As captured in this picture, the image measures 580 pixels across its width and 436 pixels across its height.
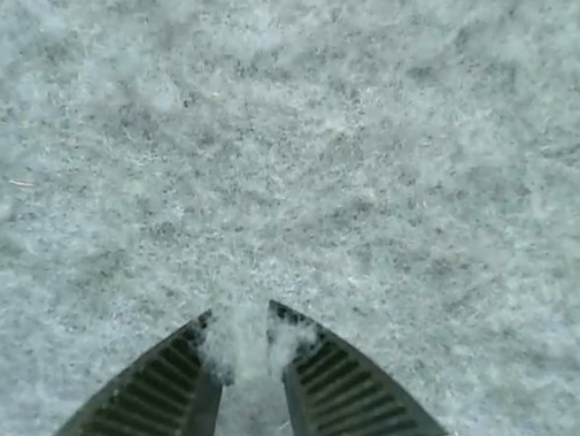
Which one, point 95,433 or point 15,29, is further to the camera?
point 15,29

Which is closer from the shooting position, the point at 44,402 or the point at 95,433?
the point at 95,433

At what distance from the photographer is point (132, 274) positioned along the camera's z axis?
0.453ft

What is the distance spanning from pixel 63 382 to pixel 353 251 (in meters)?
0.085

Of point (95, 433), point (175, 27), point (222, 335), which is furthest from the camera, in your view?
point (175, 27)

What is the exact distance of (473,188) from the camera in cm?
14.6

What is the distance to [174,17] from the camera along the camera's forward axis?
0.148 meters

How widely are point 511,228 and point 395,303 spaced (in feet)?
0.124

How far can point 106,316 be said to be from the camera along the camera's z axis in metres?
0.137

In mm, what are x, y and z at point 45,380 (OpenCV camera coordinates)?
(-65, 43, 134)

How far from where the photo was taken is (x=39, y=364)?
0.134 metres

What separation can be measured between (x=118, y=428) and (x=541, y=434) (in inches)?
4.32

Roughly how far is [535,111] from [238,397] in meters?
0.113

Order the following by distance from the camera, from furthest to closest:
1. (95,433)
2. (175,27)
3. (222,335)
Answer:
1. (175,27)
2. (222,335)
3. (95,433)

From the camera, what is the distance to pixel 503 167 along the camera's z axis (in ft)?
0.483

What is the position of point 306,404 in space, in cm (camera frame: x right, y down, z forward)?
(0.3, 3.6, 10.0)

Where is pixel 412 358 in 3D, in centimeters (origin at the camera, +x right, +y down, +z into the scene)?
(3.3, 3.7, 13.8)

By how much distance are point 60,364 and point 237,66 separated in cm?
9.5

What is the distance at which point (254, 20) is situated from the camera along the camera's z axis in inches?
5.87

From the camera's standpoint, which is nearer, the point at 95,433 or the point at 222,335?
the point at 95,433

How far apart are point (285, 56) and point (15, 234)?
89mm

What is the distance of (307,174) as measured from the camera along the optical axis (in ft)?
0.472

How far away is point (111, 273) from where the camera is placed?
138 mm
